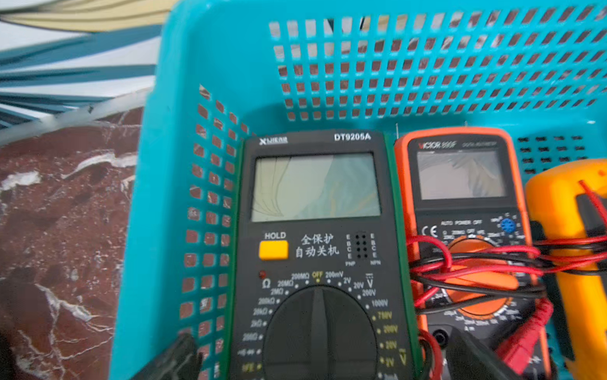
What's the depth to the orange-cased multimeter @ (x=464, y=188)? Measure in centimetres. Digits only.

16.2

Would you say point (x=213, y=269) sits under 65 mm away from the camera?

no

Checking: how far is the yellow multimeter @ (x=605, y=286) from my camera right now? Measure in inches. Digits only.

5.7

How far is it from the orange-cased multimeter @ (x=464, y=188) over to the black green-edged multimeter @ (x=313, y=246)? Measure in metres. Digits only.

0.112

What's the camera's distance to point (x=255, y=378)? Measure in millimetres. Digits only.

99

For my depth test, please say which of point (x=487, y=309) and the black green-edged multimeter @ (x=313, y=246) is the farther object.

point (x=487, y=309)

